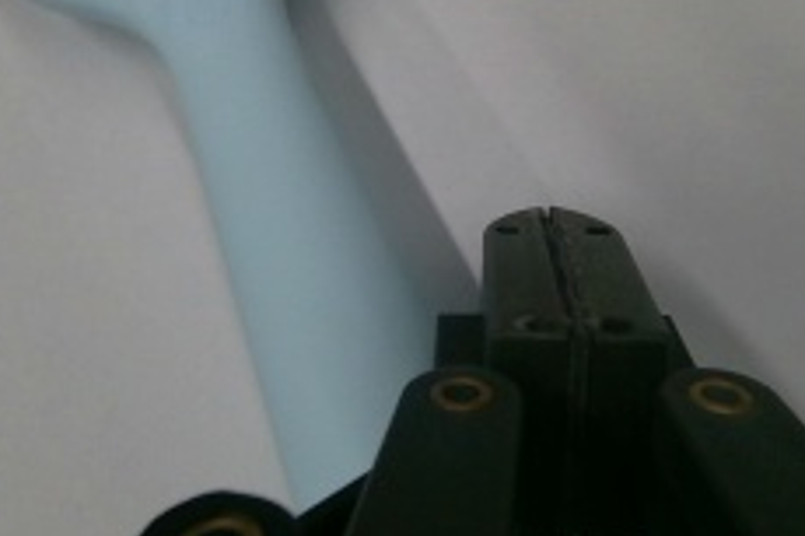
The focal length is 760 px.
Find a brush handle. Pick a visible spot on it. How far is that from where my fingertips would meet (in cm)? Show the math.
Where the fingertips would meet: pixel (528, 258), depth ≈ 11.2 cm
Brush handle: pixel (337, 320), depth ≈ 9.3 cm
Forward = object depth − fingertip depth = 9.3 − 11.2 = -1.9 cm
Right of the fingertips ≈ -2.5 cm
Down from the fingertips ≈ 0.6 cm
Straight-line distance = √(forward² + right² + down²) = √((-1.9)² + (-2.5)² + 0.6²) = 3.2 cm
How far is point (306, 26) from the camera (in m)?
0.137
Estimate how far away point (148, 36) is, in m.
0.110
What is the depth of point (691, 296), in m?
0.119
